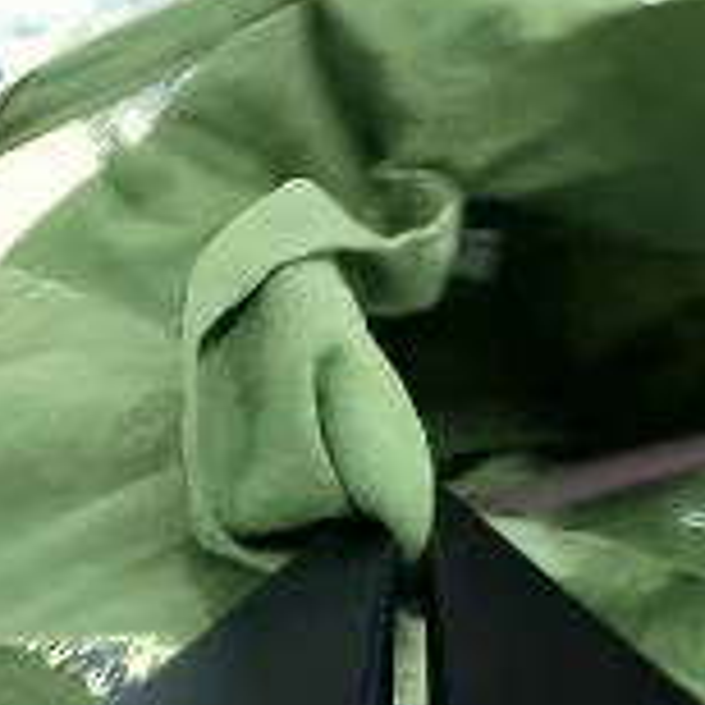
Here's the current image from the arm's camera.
[request] does the spot at pixel (x=2, y=70) exceed 30 centimeters in distance from the camera
True or false?
[reply] true
[request] Given 30 centimeters, is the spot at pixel (x=75, y=171) nearer the camera than that? True or false?
[reply] false
[request] please estimate depth for the spot at pixel (x=208, y=16)
[reply] 45.9 centimeters
[request] Estimate the camera's range to the spot at pixel (x=116, y=57).
[reply] 44.7 centimeters
[request] How far back from the lens is the spot at pixel (x=112, y=121)?
[reply] 44.4 centimeters
